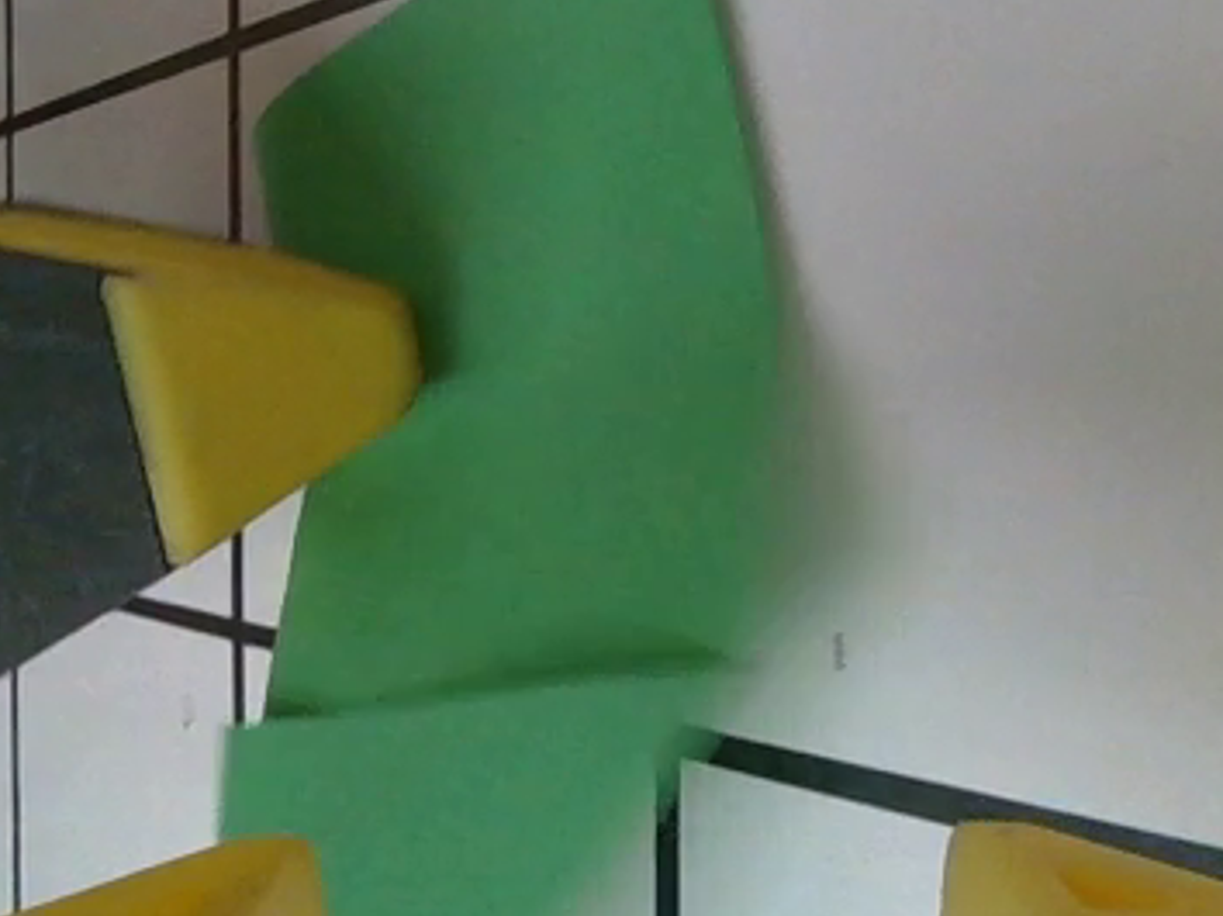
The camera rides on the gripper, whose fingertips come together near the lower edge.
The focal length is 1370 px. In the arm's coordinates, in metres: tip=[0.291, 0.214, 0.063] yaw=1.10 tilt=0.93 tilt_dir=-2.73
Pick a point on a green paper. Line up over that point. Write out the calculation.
Green paper: pixel (523, 157)
Where the gripper would land: (1018, 782)
Gap right in the picture ≈ -0.064 m
Gap up in the picture ≈ 0.072 m
Picture right, in the arm's axes = (cos(yaw), sin(yaw)) = (cos(1.10), sin(1.10)) = (0.454, 0.891)
Picture up, in the arm's axes = (-sin(yaw), cos(yaw)) = (-0.891, 0.454)
Move = gap right × picture right + gap up × picture up = -0.064 × (0.454, 0.891) + 0.072 × (-0.891, 0.454) = (-0.093, -0.024) m
New position = tip + move = (0.291, 0.214) + (-0.093, -0.024) = (0.198, 0.190) m
Distance to move = √((-0.093)² + (-0.024)²) = 0.096 m
Lined up already (within 0.02 m)? 0.096 ≥ 0.02, so no
